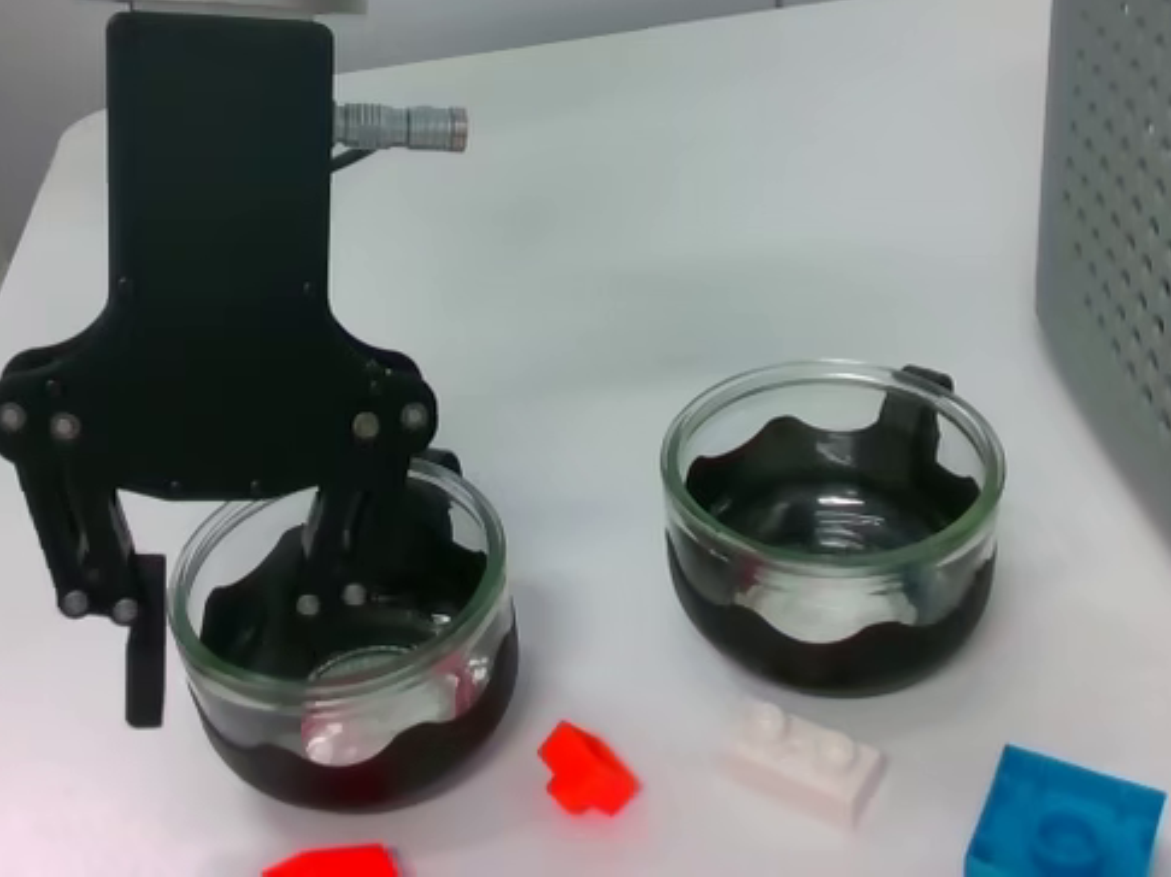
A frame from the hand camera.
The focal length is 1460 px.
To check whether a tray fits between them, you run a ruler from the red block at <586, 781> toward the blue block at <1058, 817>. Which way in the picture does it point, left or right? Right
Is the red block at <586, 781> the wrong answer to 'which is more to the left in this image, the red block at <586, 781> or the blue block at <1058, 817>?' No
